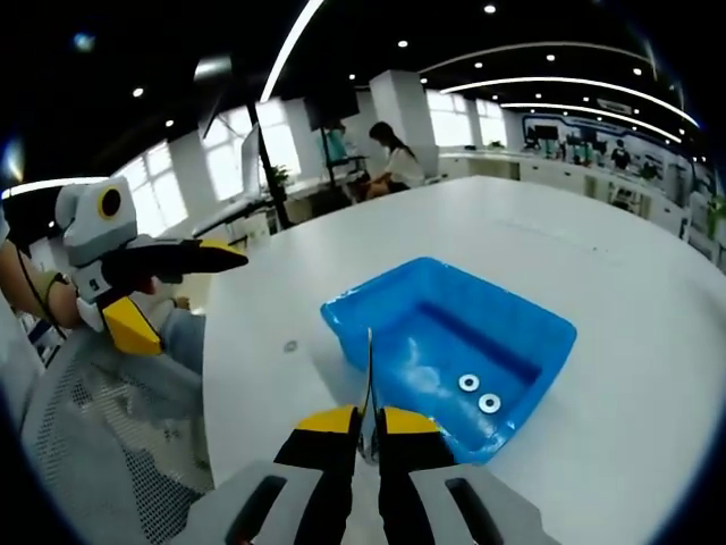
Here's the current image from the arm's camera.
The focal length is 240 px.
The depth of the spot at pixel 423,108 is 3.206m.
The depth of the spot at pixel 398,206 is 0.653m.
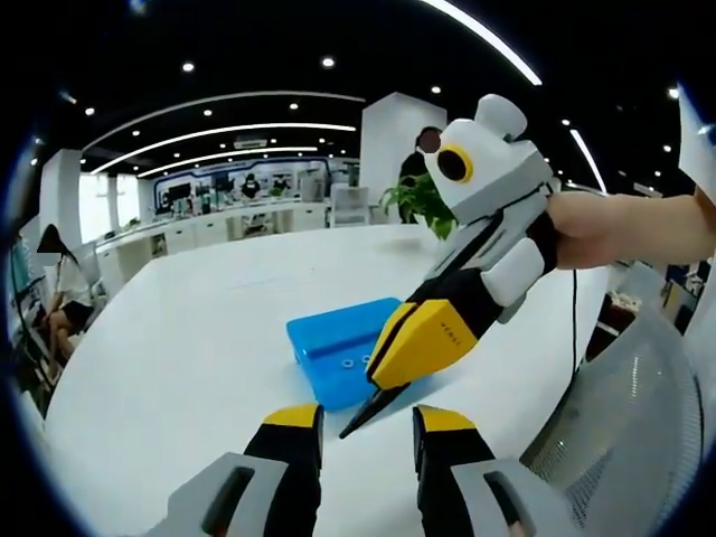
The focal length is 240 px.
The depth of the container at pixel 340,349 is 0.315m.
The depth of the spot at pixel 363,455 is 0.178m.
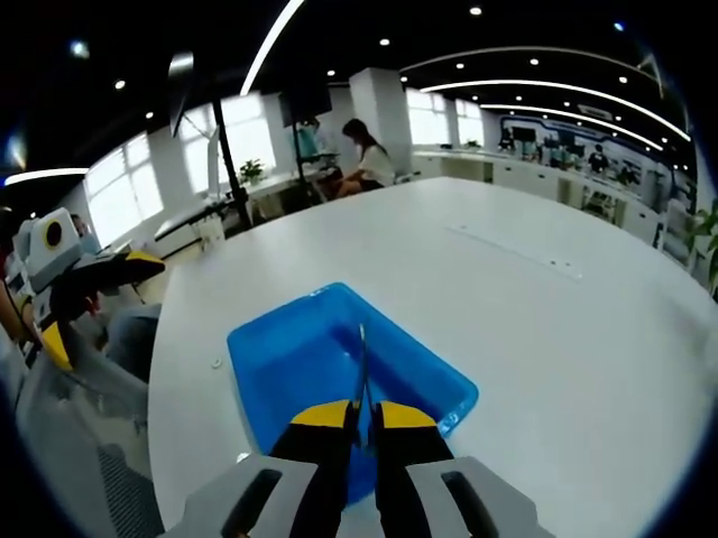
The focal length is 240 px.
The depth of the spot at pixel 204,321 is 0.294m.
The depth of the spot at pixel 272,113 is 3.228m.
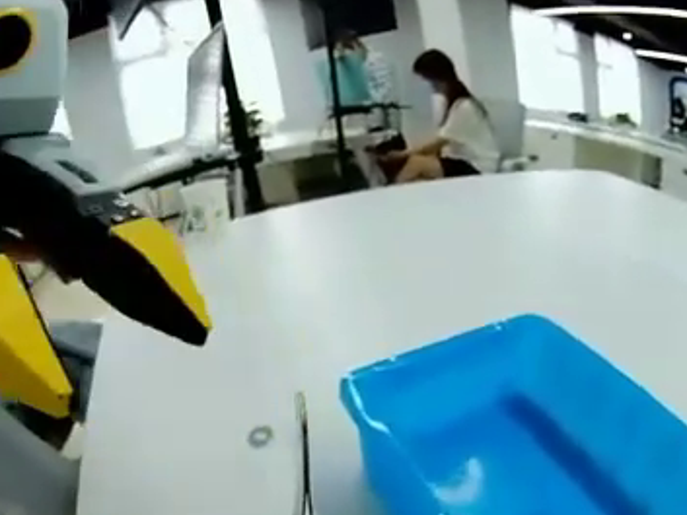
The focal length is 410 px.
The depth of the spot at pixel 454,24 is 3.459m.
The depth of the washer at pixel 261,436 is 0.212m.
